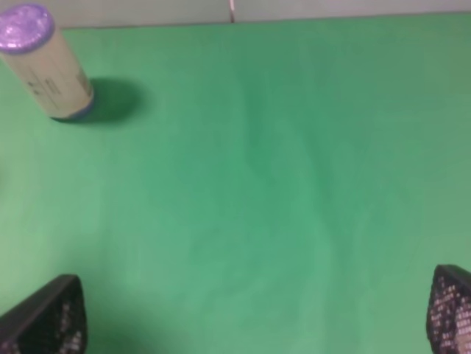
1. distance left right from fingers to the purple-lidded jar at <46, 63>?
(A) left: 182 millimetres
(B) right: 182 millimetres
(A)
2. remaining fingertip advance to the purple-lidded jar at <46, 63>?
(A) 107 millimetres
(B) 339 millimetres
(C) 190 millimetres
(B)
